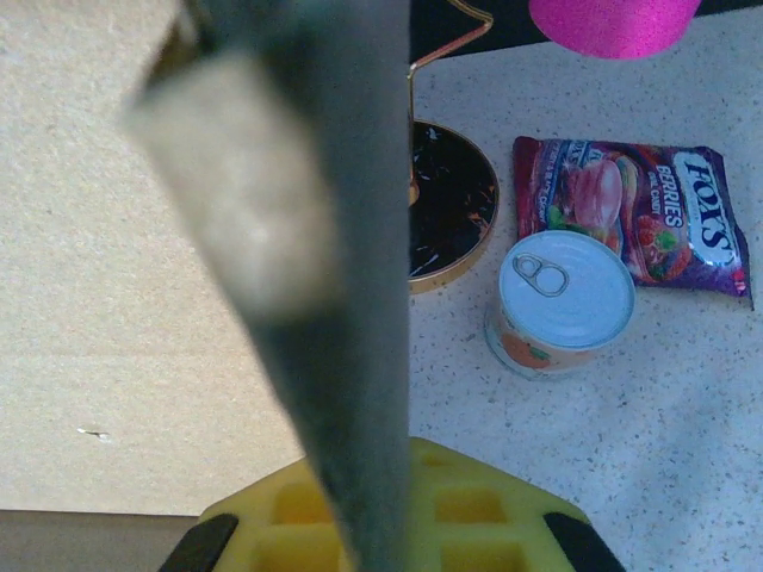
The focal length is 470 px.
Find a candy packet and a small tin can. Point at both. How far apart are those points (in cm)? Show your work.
Candy packet: at (652, 201), depth ≈ 31.7 cm
Small tin can: at (565, 300), depth ≈ 25.9 cm
Offset across the image ≈ 10.6 cm
Depth offset = 31.7 - 25.9 = 5.8 cm
Straight-line distance = √(offset across the image² + depth offset²) = √(10.6² + 5.8²) = 12.1 cm
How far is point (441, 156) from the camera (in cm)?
36.4
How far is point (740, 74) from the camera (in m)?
0.416
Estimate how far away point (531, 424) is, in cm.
28.8
